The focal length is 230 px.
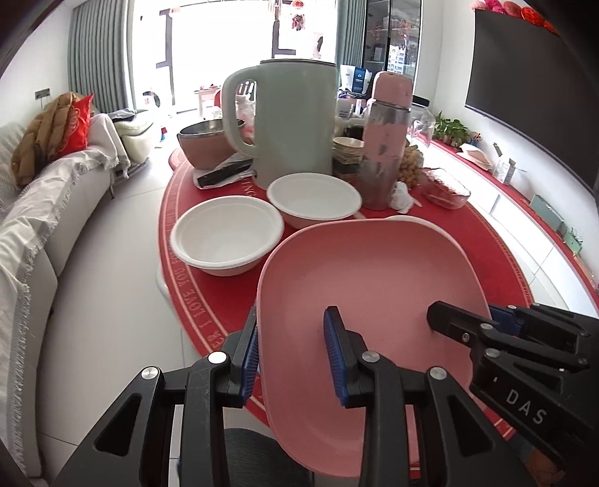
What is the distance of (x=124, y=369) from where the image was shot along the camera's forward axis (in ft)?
1.735

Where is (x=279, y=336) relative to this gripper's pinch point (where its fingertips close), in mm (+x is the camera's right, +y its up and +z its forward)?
(-7, -6, -20)

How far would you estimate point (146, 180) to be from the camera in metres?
1.420

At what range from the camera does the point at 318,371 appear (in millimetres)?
113

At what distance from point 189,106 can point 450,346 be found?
13.949 ft

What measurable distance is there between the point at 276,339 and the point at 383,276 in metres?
0.078

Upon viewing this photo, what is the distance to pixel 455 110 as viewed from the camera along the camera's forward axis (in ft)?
4.509

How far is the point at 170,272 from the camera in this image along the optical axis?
0.837ft

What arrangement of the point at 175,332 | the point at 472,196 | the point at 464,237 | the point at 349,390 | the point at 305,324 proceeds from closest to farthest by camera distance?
the point at 349,390 < the point at 305,324 < the point at 464,237 < the point at 175,332 < the point at 472,196

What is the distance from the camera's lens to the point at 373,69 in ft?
6.019

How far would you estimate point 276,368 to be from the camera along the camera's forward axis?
10.1cm

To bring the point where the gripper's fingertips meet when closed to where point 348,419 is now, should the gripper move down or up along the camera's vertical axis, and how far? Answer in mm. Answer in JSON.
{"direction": "down", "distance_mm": 53}

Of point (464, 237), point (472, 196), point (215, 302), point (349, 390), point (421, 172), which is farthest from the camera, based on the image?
point (472, 196)

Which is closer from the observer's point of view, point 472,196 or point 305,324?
point 305,324

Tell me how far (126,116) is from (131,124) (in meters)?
0.107

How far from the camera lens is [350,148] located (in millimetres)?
401

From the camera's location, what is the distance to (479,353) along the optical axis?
71 mm

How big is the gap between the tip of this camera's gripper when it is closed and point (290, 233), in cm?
19.4

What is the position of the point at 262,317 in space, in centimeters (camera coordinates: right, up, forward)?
(-1.5, -2.9, 10.4)

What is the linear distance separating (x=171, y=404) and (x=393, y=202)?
1.336 feet

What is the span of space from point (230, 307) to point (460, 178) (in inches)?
74.32

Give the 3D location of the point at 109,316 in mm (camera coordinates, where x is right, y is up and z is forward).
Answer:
(-713, -233, 653)

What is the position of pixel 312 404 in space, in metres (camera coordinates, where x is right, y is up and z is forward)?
(0.009, -0.077, 0.101)

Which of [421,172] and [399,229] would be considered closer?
[399,229]

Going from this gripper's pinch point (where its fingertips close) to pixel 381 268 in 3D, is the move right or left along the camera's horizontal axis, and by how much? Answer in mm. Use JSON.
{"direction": "right", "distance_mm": 56}

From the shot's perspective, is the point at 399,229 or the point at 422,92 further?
the point at 422,92

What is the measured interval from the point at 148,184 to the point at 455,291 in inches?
69.97
